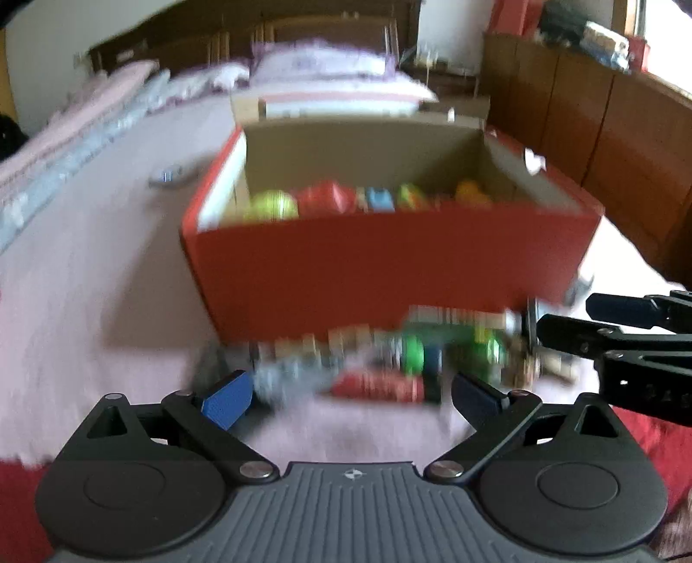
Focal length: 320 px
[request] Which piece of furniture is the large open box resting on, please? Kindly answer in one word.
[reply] Bed
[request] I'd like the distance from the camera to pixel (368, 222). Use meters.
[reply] 0.195
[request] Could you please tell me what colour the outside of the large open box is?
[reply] The outside of the large open box is red.
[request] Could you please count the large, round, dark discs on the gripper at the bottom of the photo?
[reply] There are two large round discs on the gripper.
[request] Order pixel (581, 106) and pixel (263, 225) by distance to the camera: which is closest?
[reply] pixel (263, 225)
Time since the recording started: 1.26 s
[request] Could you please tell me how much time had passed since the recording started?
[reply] 1.26 s
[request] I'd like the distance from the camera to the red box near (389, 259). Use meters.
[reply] 0.217
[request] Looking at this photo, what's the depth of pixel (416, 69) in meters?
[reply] 1.470
